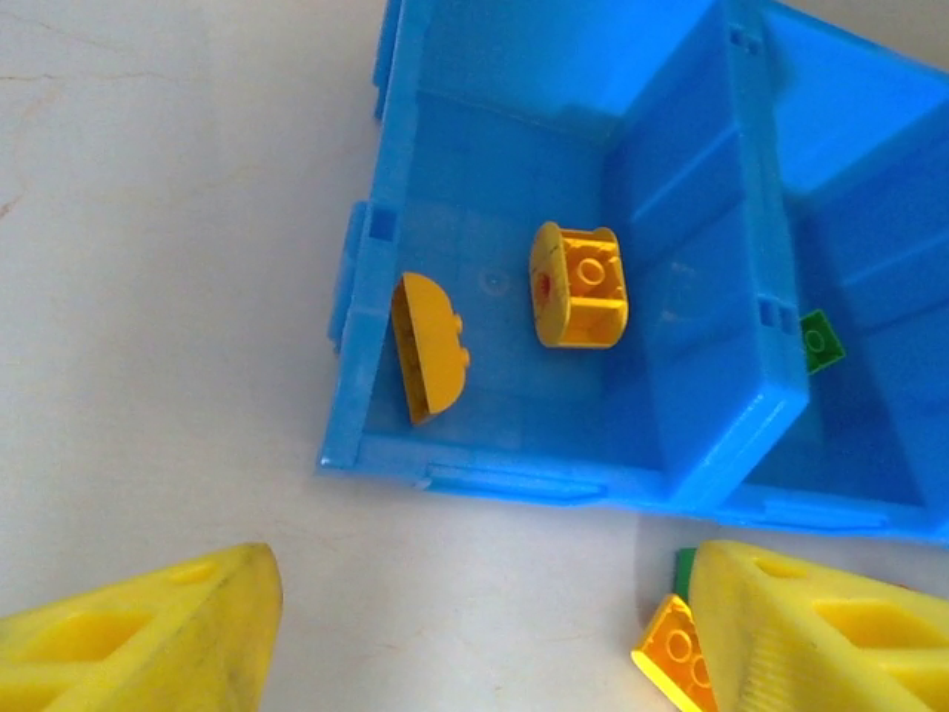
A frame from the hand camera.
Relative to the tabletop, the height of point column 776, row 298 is 113 mm.
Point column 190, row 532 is 0 mm above the tabletop.
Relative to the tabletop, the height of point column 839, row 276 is 31 mm.
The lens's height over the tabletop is 266 mm.
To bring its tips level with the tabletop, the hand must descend 172 mm.
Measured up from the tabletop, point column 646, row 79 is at 59 mm.
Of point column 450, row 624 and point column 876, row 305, point column 450, row 624 is lower.
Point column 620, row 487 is 58 mm above the tabletop.
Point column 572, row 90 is 35 mm above the tabletop.
